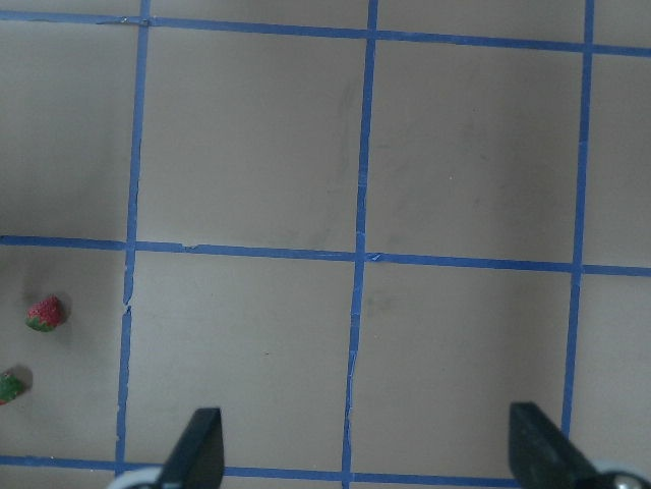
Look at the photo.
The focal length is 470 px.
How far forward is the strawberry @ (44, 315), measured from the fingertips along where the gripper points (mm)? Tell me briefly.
306 mm.

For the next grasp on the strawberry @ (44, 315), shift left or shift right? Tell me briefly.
Left.

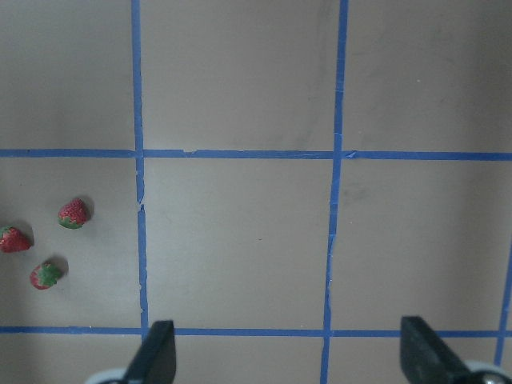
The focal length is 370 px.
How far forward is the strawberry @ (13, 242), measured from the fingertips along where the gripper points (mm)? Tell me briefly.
286 mm.

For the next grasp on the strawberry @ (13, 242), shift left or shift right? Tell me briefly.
Left.

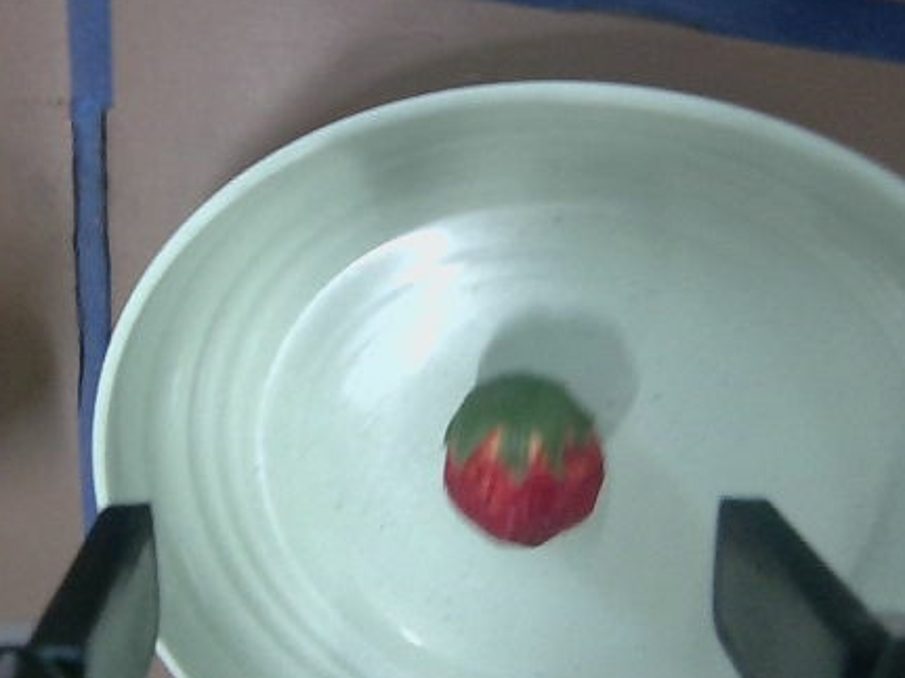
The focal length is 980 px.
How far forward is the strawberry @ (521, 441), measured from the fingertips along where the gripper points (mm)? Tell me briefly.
35 mm.

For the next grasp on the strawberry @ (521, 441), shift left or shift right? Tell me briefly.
Right.

